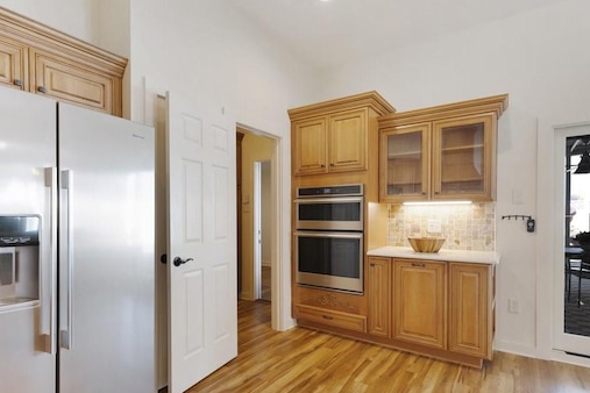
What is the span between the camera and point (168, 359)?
2.22 m

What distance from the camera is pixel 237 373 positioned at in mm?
2554

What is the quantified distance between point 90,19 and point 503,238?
385 centimetres

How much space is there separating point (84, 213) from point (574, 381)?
3.54 metres

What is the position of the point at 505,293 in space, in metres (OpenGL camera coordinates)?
(1.94, -0.90, -3.20)

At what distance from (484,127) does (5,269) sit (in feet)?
11.5

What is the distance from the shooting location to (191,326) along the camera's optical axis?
234 centimetres

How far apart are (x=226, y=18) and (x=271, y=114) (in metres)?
0.96

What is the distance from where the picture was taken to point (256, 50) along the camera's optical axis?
3349mm

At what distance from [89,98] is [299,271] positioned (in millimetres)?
2499

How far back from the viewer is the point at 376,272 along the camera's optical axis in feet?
10.5

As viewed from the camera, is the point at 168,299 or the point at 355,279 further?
the point at 355,279

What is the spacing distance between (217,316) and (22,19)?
224 centimetres

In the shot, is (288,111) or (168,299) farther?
(288,111)

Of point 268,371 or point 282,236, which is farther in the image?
point 282,236

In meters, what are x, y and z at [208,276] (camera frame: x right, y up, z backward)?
(-0.67, -0.62, -2.52)

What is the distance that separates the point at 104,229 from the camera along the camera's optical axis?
1.69 metres

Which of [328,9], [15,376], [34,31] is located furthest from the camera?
[328,9]

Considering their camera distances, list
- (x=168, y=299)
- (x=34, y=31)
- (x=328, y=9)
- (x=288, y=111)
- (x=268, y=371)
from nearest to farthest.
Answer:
1. (x=34, y=31)
2. (x=168, y=299)
3. (x=268, y=371)
4. (x=328, y=9)
5. (x=288, y=111)

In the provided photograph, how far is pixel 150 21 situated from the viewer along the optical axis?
2.30 metres

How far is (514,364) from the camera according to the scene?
289 centimetres

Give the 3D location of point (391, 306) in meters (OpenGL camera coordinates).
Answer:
(0.88, -1.02, -3.11)

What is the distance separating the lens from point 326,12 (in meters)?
3.17
